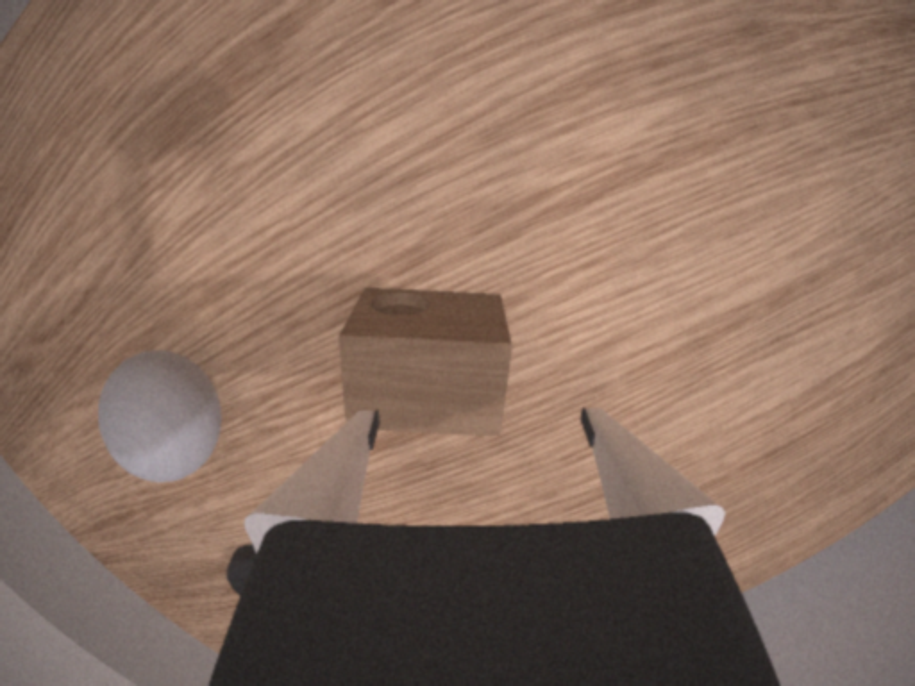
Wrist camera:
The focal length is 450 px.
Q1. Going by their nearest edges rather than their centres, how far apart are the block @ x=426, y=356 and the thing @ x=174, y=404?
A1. 8 centimetres.

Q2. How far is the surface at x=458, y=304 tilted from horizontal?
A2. 90 deg.

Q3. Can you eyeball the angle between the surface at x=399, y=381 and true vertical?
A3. 90 deg.

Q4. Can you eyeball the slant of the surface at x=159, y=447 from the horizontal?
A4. 35 deg.

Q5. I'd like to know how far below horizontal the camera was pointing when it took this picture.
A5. 63 deg.

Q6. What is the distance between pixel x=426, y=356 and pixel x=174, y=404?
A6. 13 centimetres.

